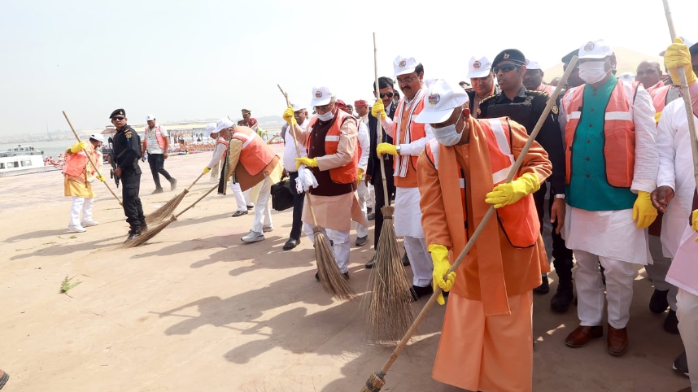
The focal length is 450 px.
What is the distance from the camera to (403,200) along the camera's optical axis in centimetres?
458

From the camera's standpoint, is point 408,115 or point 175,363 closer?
point 175,363

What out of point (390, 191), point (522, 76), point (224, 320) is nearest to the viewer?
point (522, 76)

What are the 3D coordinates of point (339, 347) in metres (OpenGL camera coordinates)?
(-0.08, -1.24, -3.80)

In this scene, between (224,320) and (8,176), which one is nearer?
(224,320)

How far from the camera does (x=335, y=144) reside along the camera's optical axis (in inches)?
193

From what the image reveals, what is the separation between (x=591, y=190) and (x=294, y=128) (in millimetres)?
3846

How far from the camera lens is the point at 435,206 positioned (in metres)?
2.84

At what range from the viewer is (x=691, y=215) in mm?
2230

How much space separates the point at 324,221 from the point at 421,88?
183cm

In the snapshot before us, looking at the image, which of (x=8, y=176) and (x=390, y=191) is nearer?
(x=390, y=191)

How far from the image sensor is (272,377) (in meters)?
3.43

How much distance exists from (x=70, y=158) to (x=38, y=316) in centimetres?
477

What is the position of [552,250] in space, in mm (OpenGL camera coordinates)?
(1952, -517, -4364)

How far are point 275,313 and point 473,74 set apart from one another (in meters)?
3.01

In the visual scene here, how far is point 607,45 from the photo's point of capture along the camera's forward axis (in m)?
3.19

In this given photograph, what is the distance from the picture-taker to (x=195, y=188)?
14.0m

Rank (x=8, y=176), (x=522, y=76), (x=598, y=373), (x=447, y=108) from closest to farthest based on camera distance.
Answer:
(x=447, y=108) < (x=598, y=373) < (x=522, y=76) < (x=8, y=176)

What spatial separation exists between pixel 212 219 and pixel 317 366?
6219 mm

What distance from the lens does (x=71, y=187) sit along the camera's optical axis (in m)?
8.81

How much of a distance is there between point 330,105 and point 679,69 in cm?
332

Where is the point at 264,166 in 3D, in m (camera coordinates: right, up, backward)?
(-1.36, 0.49, -7.26)

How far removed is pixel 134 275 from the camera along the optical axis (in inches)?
238
